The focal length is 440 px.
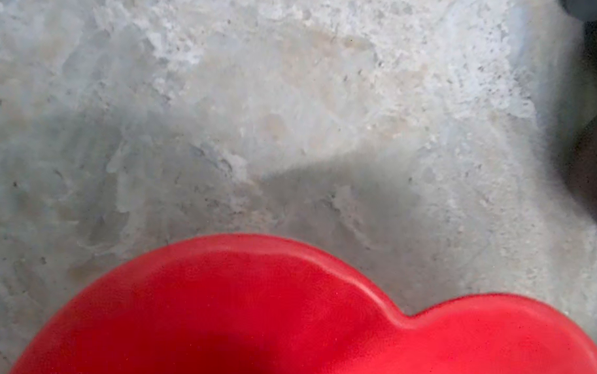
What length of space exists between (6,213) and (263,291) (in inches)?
2.98

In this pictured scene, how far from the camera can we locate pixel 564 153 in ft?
0.627

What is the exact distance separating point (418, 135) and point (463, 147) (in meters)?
0.019

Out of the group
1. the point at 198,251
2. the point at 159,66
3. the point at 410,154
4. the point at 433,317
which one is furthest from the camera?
the point at 410,154

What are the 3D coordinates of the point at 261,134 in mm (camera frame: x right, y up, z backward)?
(-13, 14, -141)

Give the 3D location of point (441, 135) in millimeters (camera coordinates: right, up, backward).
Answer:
(48, 15, -168)

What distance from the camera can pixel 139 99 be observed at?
0.127 meters

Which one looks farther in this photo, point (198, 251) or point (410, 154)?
point (410, 154)

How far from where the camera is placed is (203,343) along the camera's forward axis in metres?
0.090

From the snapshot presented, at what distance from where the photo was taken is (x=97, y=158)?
12.0 cm

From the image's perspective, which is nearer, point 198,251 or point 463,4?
point 198,251

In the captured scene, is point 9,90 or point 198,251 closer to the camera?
point 198,251

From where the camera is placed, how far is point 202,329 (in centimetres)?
8.8

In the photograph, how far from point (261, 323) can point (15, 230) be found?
73 mm

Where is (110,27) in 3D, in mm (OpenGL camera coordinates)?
(-53, 40, -125)

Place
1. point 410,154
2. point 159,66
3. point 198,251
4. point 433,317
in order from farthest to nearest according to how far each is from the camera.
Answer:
point 410,154
point 159,66
point 433,317
point 198,251

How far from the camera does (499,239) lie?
176 mm

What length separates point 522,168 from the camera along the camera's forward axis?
18.3 cm

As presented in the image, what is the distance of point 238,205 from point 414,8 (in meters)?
0.087

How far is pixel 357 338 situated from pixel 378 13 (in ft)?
0.341

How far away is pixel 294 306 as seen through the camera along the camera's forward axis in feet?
0.300

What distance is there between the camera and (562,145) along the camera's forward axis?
0.626ft

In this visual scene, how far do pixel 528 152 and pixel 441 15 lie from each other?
0.058 meters
